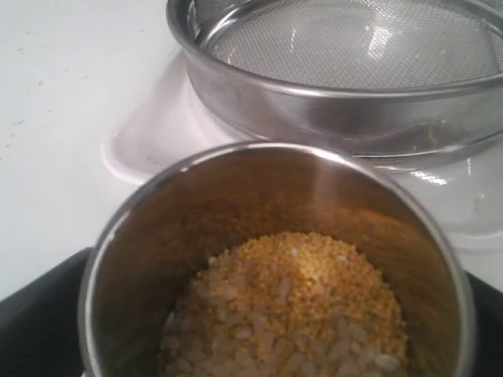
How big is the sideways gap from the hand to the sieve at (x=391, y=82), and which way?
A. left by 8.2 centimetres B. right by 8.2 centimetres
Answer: B
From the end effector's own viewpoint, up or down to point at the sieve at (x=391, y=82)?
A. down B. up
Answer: B
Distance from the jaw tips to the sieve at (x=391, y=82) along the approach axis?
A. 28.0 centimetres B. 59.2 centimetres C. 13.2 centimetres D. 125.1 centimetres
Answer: C
